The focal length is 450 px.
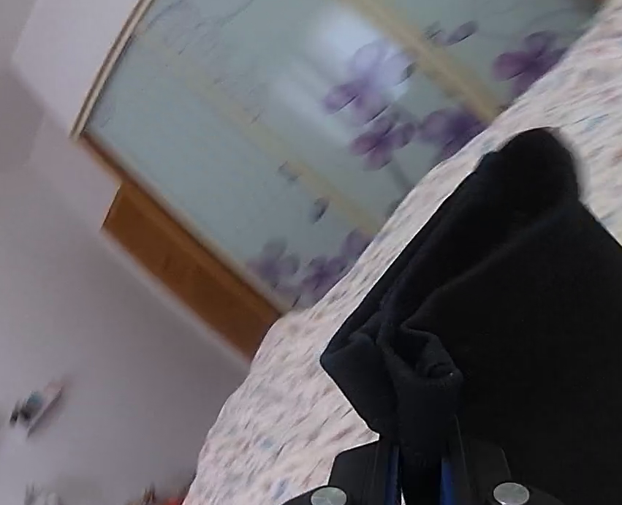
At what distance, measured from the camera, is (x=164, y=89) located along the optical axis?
2.350 meters

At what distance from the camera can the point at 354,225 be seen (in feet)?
7.715

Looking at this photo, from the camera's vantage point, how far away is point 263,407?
1037 millimetres

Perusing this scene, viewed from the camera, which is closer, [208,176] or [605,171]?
[605,171]

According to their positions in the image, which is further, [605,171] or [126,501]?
[126,501]

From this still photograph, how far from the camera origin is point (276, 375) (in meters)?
1.128

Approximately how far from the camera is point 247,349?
3549 millimetres

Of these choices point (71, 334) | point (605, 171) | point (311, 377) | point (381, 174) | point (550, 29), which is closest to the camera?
point (605, 171)

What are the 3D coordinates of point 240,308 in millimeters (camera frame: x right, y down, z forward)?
(-532, 398, 3307)

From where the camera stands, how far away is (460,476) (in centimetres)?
7.6

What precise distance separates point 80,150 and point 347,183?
2317mm

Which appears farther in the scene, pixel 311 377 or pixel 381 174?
pixel 381 174

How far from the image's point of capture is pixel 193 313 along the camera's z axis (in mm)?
3612

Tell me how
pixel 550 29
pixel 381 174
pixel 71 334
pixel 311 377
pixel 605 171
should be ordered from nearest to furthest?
pixel 605 171 → pixel 311 377 → pixel 550 29 → pixel 381 174 → pixel 71 334

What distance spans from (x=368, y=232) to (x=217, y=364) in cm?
181.7

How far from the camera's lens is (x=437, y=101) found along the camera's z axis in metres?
1.980

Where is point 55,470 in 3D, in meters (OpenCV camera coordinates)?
(-1.591, 1.178, 2.123)

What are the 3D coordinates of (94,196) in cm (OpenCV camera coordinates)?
(-179.0, -47.3, 337.8)

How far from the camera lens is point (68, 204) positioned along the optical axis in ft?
11.481

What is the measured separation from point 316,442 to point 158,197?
2.301m

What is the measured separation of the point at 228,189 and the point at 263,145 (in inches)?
13.13

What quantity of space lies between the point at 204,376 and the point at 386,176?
82.08 inches

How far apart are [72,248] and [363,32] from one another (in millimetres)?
2701
